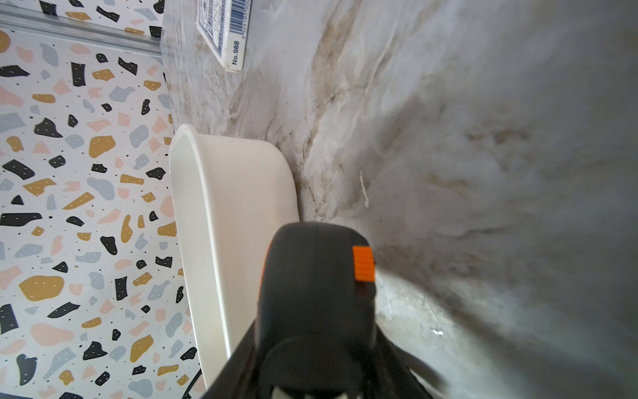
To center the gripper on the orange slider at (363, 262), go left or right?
right
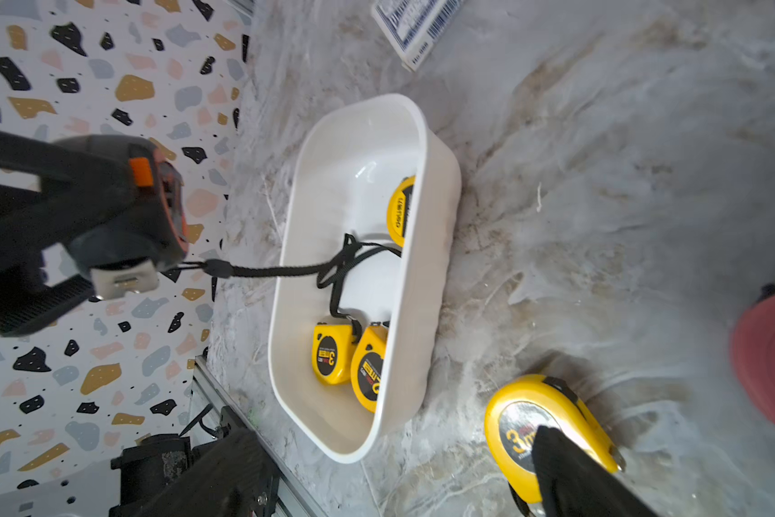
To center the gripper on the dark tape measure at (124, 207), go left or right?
left
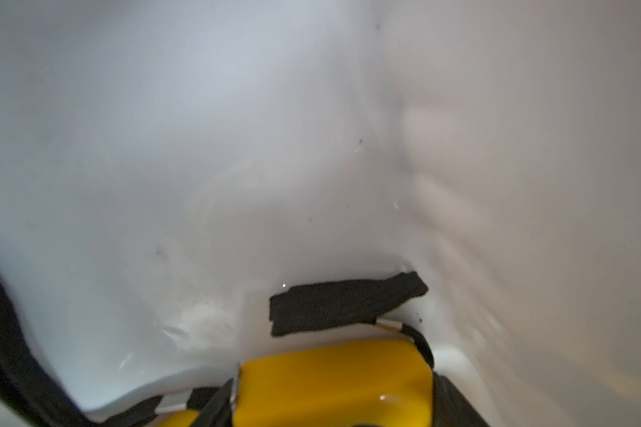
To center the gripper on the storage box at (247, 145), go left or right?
left
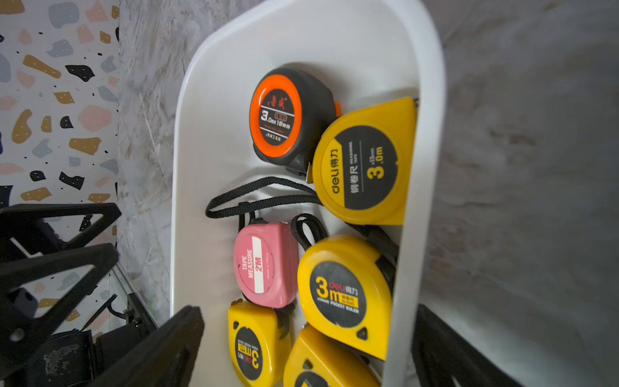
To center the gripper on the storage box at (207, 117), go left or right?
left
